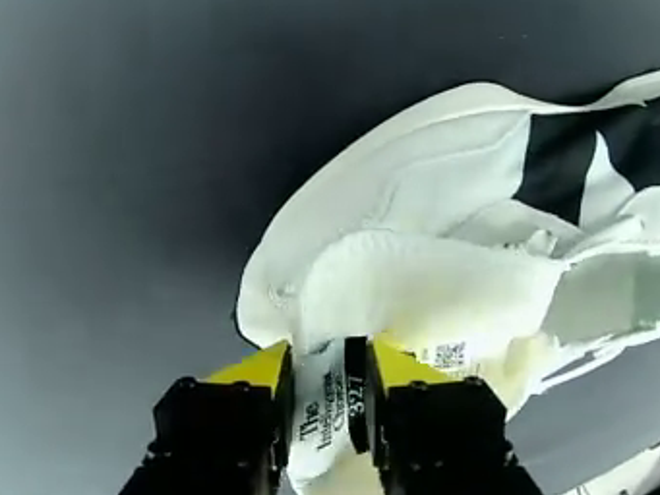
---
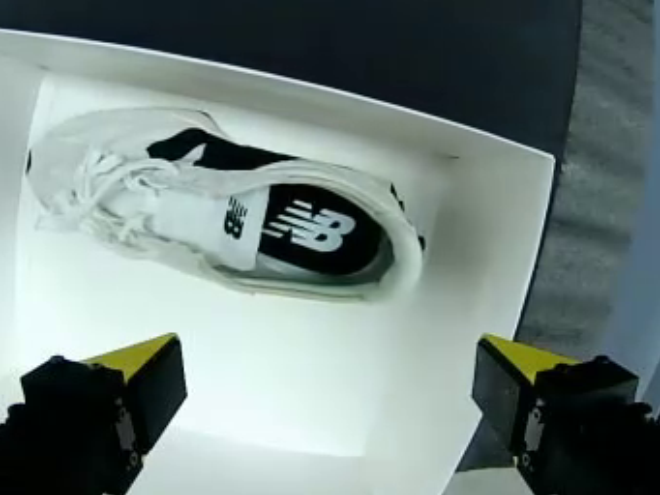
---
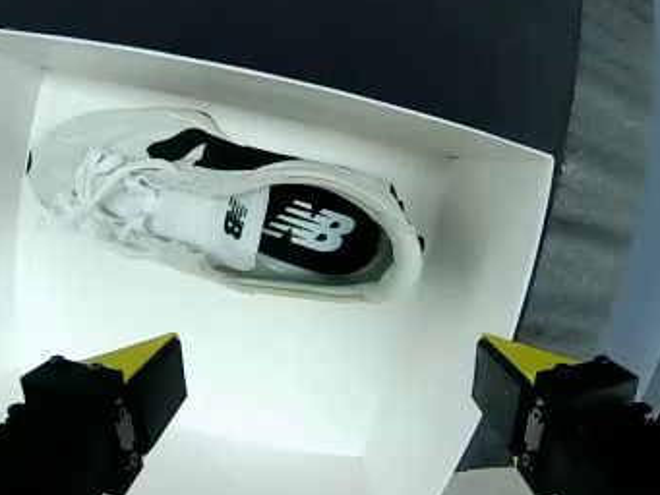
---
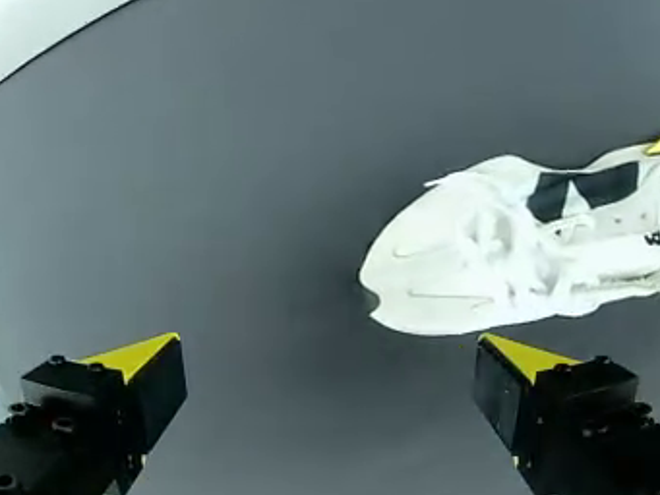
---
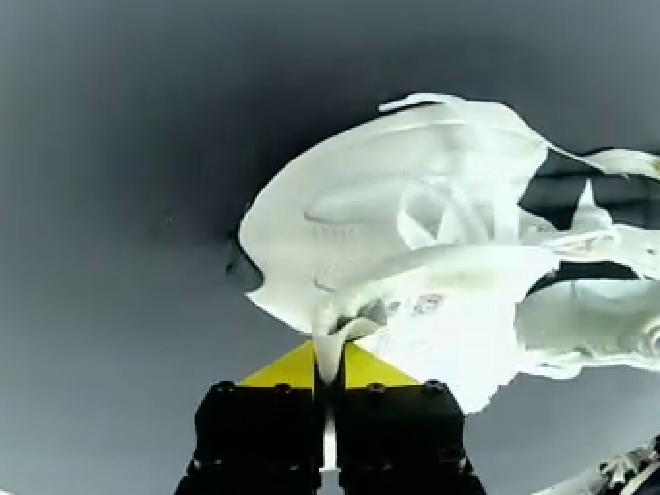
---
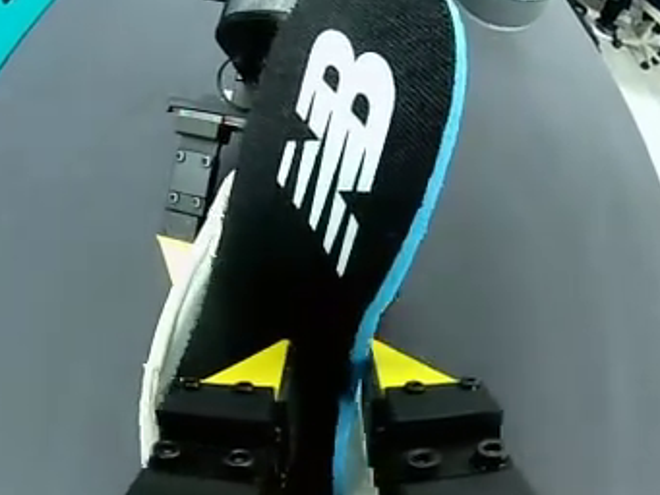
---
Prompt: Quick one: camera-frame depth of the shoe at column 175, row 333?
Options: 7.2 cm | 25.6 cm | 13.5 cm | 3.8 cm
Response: 13.5 cm

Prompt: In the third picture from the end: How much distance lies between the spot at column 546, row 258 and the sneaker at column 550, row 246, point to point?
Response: 0.7 cm

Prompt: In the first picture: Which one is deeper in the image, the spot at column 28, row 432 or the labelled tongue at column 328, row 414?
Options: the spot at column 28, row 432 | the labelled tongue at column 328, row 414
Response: the spot at column 28, row 432

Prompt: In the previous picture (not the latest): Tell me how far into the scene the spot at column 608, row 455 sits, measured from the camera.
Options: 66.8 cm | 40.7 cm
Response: 40.7 cm

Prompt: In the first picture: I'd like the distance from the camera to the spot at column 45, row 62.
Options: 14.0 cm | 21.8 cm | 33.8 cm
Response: 14.0 cm

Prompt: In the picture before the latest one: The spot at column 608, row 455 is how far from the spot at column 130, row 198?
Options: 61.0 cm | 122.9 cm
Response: 61.0 cm

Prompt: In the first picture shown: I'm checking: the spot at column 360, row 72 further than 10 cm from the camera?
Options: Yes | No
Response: Yes

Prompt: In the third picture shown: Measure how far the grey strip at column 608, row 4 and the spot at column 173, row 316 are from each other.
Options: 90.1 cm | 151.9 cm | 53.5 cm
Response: 53.5 cm

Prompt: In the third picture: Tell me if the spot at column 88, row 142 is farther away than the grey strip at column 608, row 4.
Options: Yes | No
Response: No

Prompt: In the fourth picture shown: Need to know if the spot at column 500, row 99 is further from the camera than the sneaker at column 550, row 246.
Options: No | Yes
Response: Yes

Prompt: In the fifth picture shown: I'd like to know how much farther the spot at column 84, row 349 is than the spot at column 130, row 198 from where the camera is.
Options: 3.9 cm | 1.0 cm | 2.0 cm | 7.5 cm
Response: 3.9 cm

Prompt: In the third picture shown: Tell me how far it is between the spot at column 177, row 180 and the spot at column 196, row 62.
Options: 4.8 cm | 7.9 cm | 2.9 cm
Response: 7.9 cm

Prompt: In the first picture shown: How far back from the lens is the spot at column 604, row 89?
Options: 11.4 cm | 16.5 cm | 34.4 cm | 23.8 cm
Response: 16.5 cm

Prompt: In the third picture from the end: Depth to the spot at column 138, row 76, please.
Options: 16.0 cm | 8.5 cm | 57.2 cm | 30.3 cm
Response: 30.3 cm

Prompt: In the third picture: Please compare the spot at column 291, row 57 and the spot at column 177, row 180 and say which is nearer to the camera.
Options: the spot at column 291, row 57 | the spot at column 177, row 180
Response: the spot at column 177, row 180

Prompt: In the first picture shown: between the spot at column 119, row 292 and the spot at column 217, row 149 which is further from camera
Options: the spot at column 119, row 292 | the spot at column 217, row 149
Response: the spot at column 119, row 292

